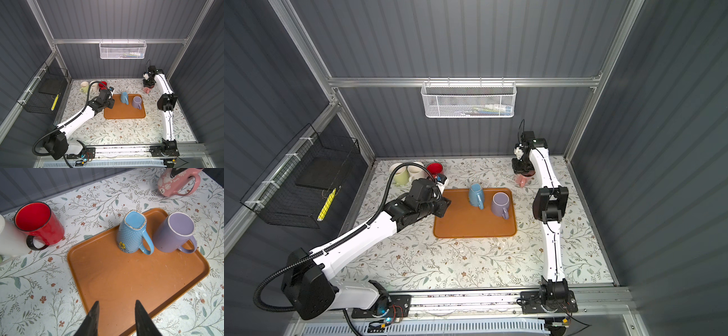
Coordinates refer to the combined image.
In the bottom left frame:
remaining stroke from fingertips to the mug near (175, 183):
31.0cm
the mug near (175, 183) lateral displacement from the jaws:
20.0cm to the right
